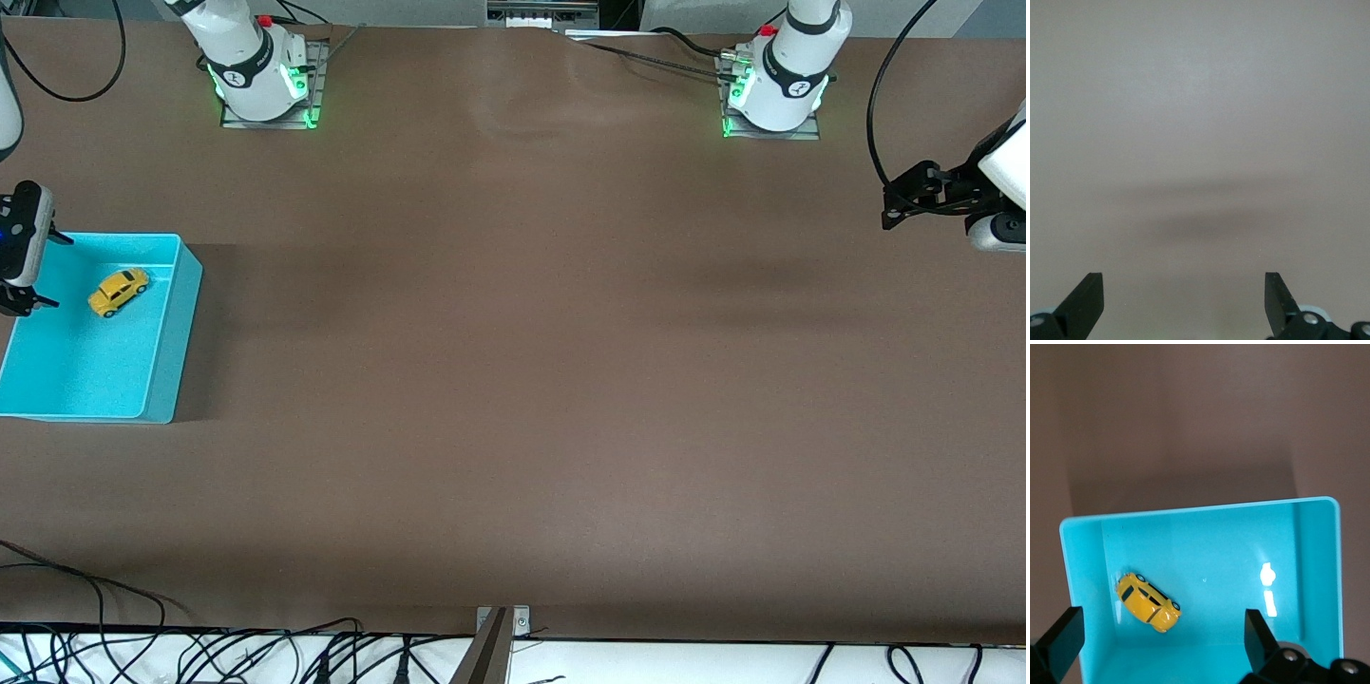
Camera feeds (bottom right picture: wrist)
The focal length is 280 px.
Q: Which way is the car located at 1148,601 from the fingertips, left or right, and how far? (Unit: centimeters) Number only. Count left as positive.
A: 4.0
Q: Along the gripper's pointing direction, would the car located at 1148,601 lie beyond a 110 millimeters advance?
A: Yes
